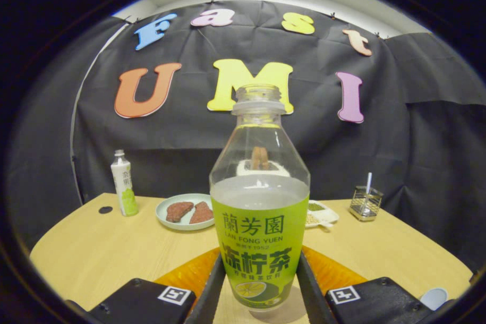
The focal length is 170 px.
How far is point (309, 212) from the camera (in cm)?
46.3
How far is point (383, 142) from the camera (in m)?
0.670
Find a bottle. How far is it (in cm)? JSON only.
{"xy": [258, 173], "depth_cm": 9.1}
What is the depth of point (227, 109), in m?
0.553
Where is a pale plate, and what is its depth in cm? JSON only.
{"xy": [195, 198], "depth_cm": 51.8}
